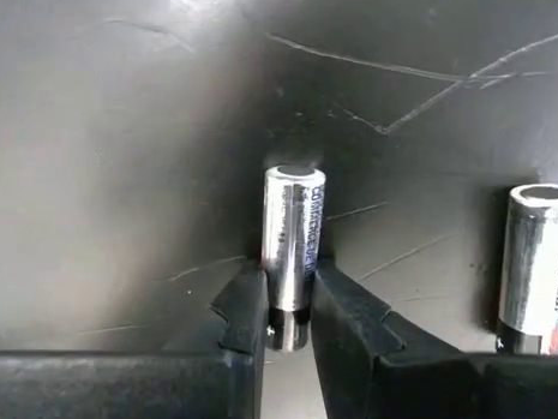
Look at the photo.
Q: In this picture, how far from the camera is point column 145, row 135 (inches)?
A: Somewhere near 4 inches.
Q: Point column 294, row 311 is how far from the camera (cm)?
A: Roughly 10 centimetres from the viewpoint.
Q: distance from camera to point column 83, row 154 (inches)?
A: It's 4 inches away.
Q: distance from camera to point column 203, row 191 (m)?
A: It's about 0.10 metres away.
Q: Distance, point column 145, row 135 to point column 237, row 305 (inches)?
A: Estimated: 2 inches.
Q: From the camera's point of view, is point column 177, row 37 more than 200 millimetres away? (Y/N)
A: N.
